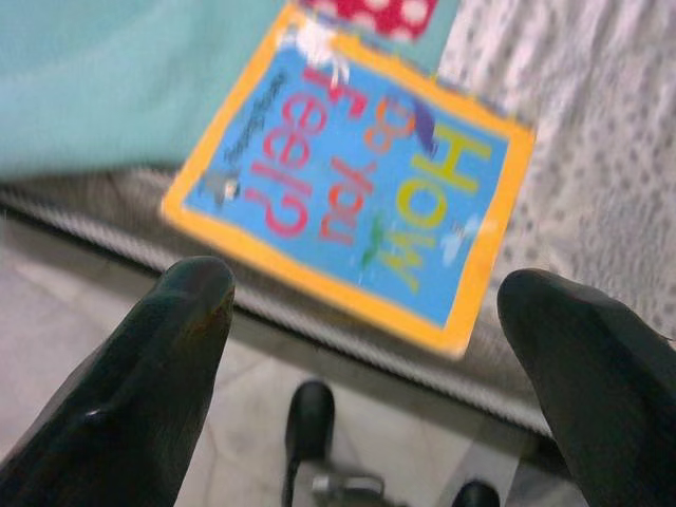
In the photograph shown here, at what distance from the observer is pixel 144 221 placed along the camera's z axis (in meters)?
0.282

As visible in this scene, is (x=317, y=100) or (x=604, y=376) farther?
(x=317, y=100)

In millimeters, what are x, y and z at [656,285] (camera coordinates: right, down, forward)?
(212, 22, 288)

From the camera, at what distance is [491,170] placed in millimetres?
278

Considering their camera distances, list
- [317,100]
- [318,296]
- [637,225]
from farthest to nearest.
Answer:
[637,225] → [317,100] → [318,296]

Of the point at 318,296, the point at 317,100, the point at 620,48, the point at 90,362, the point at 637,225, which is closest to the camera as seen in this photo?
the point at 90,362

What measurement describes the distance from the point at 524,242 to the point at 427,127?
0.323 feet

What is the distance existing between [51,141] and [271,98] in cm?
13.4

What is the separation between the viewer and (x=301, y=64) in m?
0.273

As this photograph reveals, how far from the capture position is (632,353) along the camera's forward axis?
6.3 cm

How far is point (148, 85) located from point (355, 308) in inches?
7.37

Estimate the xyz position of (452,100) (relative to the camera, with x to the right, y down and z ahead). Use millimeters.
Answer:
(74, -103, 287)

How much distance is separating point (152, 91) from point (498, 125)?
0.734 feet

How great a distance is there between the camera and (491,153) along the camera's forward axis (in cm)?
28.1

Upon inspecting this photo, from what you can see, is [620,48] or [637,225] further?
[620,48]

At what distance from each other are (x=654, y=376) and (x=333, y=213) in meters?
0.206

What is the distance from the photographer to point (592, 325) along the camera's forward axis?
0.232 ft

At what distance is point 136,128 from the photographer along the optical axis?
25.7 centimetres

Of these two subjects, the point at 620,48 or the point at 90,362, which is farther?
the point at 620,48

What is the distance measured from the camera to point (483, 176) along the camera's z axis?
0.904 feet

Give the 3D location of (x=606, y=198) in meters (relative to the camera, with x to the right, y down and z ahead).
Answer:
(0.184, -0.039, 0.297)

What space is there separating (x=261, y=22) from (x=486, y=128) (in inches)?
6.48

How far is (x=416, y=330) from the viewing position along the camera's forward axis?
0.249 m
